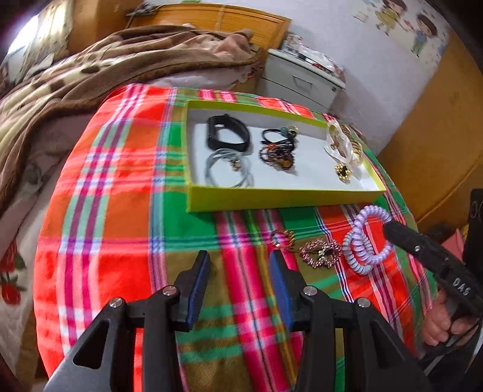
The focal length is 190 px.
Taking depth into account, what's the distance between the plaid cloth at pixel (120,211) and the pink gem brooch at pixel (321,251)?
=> 180 mm
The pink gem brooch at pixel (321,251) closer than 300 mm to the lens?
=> Yes
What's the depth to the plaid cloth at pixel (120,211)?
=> 131 mm
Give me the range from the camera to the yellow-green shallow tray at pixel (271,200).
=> 158 mm
